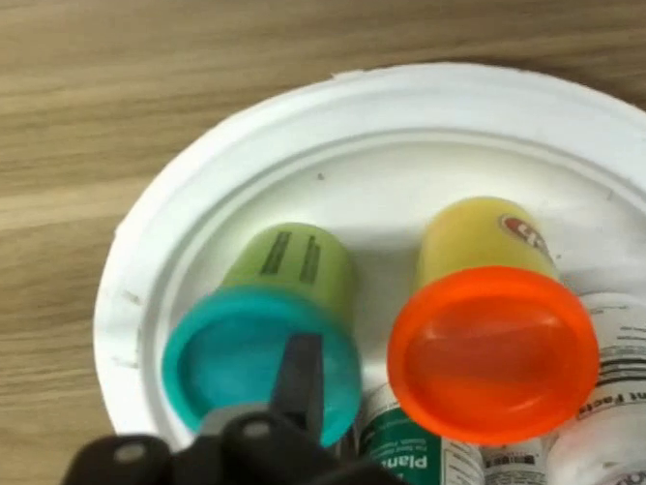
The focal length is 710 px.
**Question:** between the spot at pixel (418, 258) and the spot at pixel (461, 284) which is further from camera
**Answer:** the spot at pixel (418, 258)

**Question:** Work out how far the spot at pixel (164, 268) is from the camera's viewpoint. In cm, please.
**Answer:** around 20.9 centimeters

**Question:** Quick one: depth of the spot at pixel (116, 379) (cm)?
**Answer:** around 23.2 centimeters

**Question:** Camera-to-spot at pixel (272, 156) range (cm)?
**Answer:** around 18.8 centimeters

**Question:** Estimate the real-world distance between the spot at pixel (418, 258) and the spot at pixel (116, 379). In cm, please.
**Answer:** around 10.6 centimeters

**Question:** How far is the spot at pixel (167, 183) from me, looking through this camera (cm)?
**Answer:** around 19.5 centimeters

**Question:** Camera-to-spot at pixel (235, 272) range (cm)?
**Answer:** around 18.9 centimeters

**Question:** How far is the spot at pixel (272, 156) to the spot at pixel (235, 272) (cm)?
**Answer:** around 3.2 centimeters

